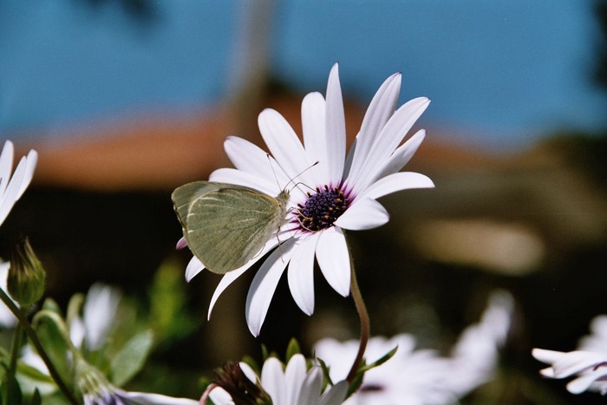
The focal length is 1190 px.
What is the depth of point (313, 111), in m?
0.300
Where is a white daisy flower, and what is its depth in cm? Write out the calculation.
Position in the image: (321, 189)
Edges: (209, 316), (399, 75)
Size in the image = sqrt((399 - 209)^2 + (316 - 75)^2) = 307 px
Real size: about 7.5 cm
Distance from the camera = focal length * real size / size in the image = 1190 * 7.5 / 307 = 29.1 cm
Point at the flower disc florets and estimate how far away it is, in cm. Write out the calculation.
Position in the image: (322, 208)
Edges: (299, 224), (344, 192)
Size in the image = sqrt((344 - 299)^2 + (224 - 192)^2) = 55 px
Real size: about 1.4 cm
Distance from the camera = focal length * real size / size in the image = 1190 * 1.4 / 55 = 30.3 cm
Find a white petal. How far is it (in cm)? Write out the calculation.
Position in the image: (335, 127)
Edges: (334, 65), (336, 185)
Size in the image = sqrt((336 - 334)^2 + (185 - 65)^2) = 120 px
Real size: about 3.0 cm
Distance from the camera = focal length * real size / size in the image = 1190 * 3.0 / 120 = 29.8 cm
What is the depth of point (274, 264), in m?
0.283
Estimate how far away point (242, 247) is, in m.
0.308
